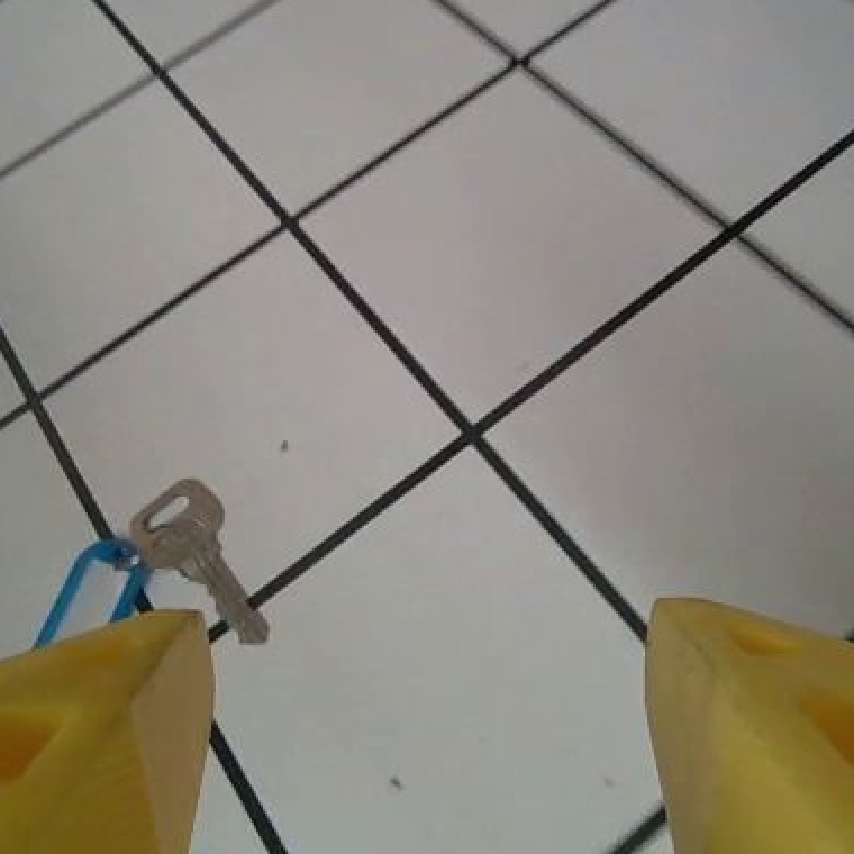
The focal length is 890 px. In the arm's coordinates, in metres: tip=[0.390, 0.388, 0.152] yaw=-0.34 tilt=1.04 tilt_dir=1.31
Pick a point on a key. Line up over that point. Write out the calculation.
Key: pixel (192, 547)
Going straight down, the gripper lands at: (514, 783)
Gap right in the image ≈ -0.085 m
Gap up in the image ≈ 0.061 m
Image right, in the arm's axes = (cos(yaw), sin(yaw)) = (cos(-0.34), sin(-0.34)) = (0.943, -0.333)
Image up, in the arm's axes = (-sin(yaw), cos(yaw)) = (0.333, 0.943)
Move = gap right * image right + gap up * image up = -0.085 * (0.943, -0.333) + 0.061 * (0.333, 0.943) = (-0.060, 0.086) m
Target = tip + move = (0.390, 0.388) + (-0.060, 0.086) = (0.330, 0.474) m
Distance to move = sqrt((-0.060)^2 + 0.086^2) = 0.105 m
Already lined up (within 0.02 m)? 0.105 >= 0.02, so no
